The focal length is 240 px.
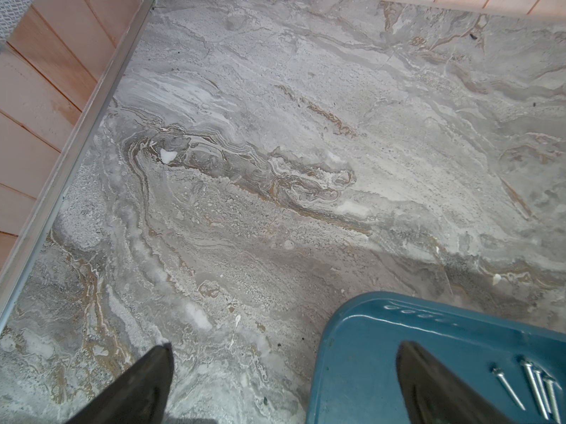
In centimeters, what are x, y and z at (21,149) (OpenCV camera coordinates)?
(-31.9, -7.1, 29.4)

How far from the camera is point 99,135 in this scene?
30.4cm

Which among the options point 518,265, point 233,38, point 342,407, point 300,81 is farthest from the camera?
point 233,38

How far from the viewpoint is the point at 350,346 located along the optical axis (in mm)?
221

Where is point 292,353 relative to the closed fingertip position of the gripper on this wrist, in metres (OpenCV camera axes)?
(0.008, 0.074, 0.129)

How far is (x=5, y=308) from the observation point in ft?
0.807

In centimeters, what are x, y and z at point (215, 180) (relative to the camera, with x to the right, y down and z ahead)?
(-7.8, -3.5, 28.0)

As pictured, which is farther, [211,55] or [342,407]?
[211,55]

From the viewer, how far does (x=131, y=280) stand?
9.76 inches

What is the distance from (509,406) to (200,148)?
39.1cm

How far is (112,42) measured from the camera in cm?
38.7

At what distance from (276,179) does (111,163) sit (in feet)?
0.660

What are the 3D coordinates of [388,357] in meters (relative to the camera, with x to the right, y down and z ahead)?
(0.099, 0.127, 0.219)

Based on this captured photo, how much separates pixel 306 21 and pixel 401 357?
0.411 meters

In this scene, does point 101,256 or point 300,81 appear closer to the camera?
point 101,256

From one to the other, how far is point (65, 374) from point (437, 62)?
1.777ft

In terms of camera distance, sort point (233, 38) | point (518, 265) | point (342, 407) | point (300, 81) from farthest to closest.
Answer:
point (233, 38)
point (300, 81)
point (518, 265)
point (342, 407)

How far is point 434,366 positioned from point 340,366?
0.547 ft

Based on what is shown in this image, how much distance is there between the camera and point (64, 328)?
0.773 ft

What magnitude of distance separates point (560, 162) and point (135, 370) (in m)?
0.434

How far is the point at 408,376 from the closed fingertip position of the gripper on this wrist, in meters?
0.047

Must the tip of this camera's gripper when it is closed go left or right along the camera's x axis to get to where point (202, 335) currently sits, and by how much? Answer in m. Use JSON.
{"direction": "left", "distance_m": 0.079}

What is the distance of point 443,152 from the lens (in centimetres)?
28.4

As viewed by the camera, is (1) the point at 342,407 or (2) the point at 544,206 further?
(2) the point at 544,206

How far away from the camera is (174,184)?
0.919 ft

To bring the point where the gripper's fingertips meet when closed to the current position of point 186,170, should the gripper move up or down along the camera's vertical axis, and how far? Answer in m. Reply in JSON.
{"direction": "up", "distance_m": 0.098}

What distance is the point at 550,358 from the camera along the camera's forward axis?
199 millimetres
